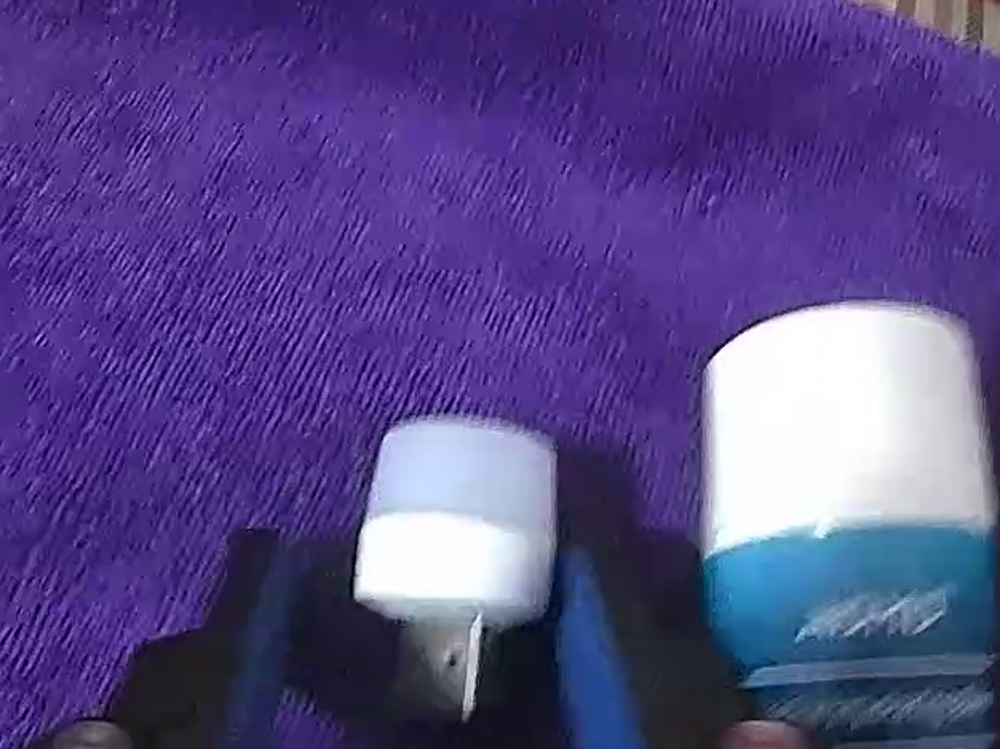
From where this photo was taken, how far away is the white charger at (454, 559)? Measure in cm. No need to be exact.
Approximately 11 centimeters.
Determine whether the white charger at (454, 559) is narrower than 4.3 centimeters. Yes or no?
yes
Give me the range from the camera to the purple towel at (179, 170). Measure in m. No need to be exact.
I'd estimate 0.16 meters.
